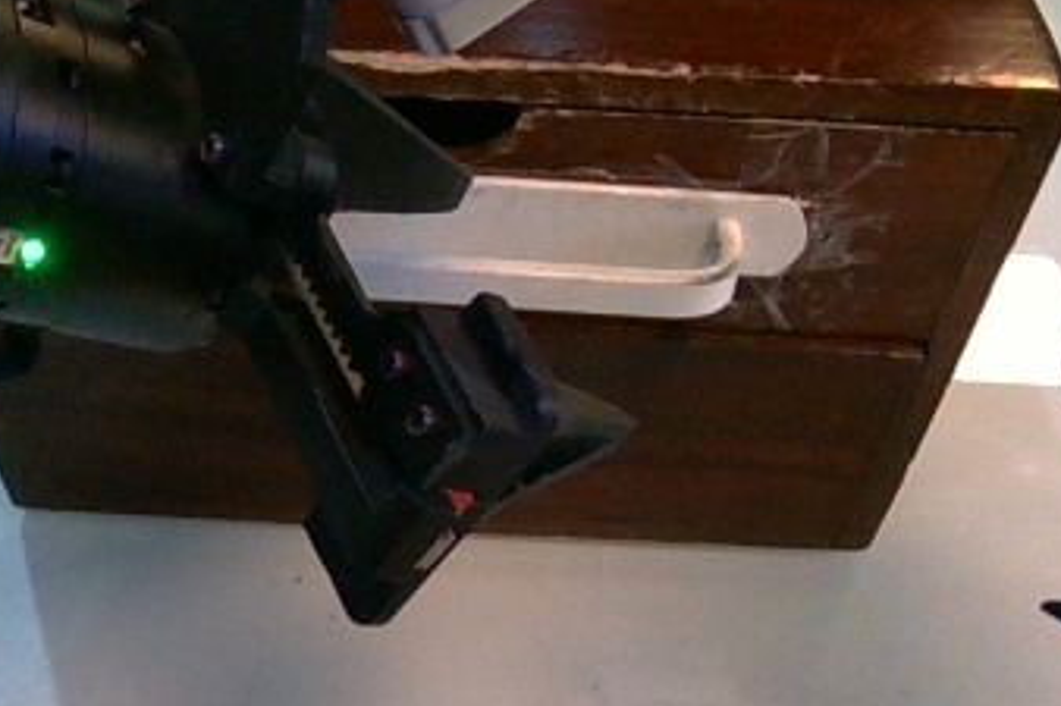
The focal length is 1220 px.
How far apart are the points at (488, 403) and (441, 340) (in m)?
0.01
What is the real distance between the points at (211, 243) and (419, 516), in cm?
6.1
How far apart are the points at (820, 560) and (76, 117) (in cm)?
37.6
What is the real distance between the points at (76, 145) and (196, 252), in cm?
2.7
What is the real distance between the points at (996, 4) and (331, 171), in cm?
27.8
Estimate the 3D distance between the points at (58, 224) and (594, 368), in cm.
26.0
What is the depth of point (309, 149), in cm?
20.9
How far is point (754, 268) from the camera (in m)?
0.39
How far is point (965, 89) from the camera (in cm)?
35.4
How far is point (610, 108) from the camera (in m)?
0.36
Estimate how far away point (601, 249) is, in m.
0.38
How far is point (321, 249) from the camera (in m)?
0.22
